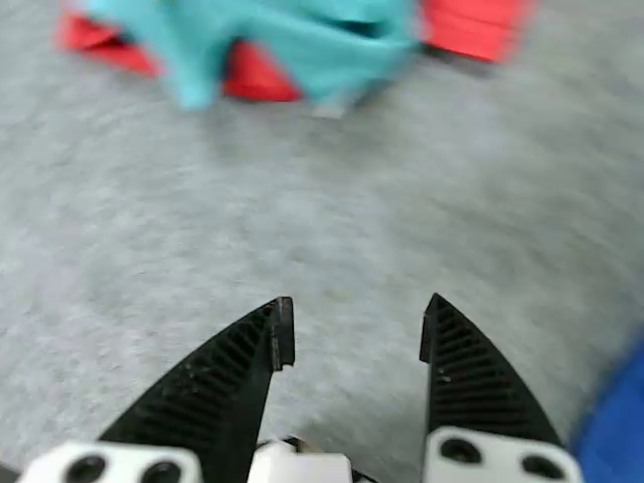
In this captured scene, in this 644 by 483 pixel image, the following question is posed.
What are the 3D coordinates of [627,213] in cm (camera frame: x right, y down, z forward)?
(15.9, -1.1, 23.0)

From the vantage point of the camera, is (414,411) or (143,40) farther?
(414,411)

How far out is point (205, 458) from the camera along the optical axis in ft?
0.26

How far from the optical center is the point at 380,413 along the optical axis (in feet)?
0.82

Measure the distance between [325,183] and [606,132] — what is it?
138 millimetres

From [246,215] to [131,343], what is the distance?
0.09m

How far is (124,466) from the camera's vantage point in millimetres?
71

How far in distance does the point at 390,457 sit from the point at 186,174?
0.19 metres

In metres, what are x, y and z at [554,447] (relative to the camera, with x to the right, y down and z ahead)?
(0.040, 0.035, 0.075)

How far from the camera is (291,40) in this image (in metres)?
0.17

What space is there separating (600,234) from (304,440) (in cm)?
18.8

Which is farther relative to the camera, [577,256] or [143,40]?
[577,256]

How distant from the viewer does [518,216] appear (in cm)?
23.1

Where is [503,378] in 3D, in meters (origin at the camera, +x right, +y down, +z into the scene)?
(0.040, 0.030, 0.095)

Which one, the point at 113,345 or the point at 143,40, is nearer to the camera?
the point at 143,40

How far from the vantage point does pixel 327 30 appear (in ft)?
0.56

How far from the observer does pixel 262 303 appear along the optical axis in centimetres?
24.1

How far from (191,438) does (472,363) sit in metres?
0.06

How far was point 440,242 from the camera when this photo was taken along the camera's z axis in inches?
9.20

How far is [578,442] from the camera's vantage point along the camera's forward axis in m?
0.25

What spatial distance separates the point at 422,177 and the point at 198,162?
11.2cm
